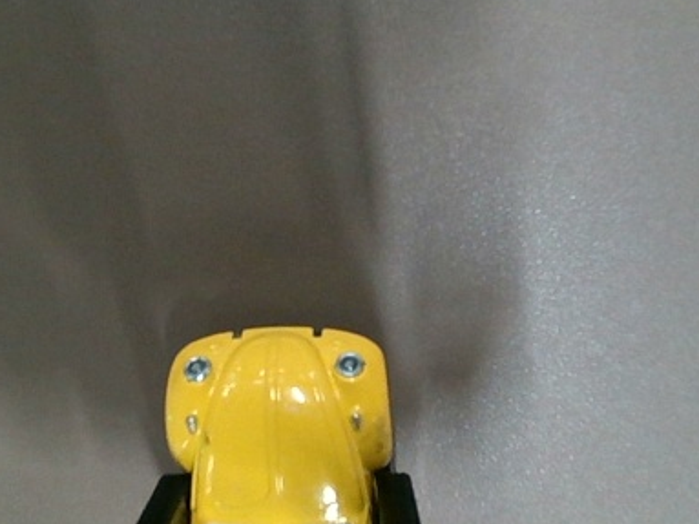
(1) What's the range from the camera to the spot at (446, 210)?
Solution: Around 15.0 centimetres
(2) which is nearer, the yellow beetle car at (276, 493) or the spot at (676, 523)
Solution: The yellow beetle car at (276, 493)
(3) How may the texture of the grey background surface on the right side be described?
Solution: The surface has a fine, speckled texture that glints in the light.
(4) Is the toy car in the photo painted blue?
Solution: No, it is yellow.
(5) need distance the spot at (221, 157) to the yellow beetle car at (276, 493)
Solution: Around 6.8 centimetres
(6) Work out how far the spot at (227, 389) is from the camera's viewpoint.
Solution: Around 13.6 centimetres
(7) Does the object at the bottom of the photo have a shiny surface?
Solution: Yes, it is glossy.
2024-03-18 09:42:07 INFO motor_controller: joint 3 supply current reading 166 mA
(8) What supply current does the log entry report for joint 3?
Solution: The log entry reports a supply current of 166 mA for joint 3.
